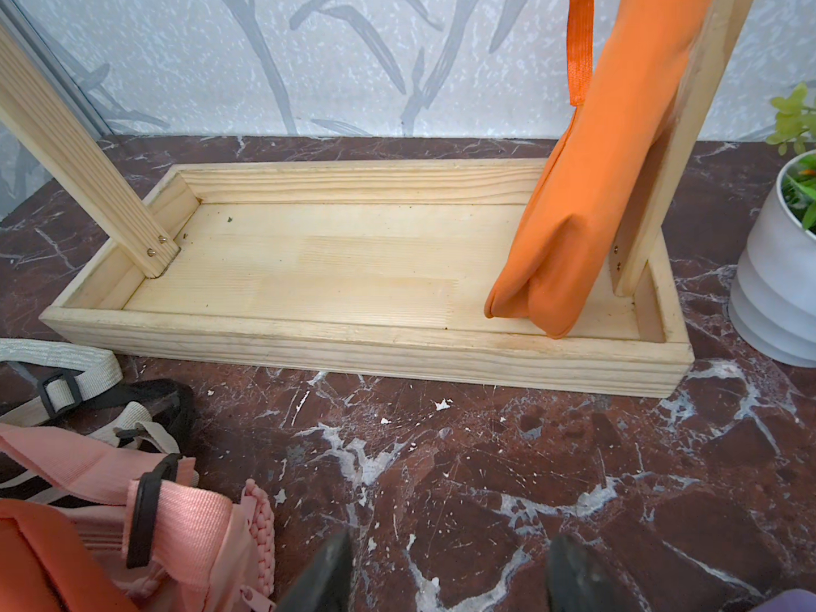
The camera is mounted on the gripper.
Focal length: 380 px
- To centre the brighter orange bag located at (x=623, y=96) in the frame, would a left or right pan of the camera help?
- Right
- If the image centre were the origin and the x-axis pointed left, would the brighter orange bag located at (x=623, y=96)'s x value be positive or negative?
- Negative
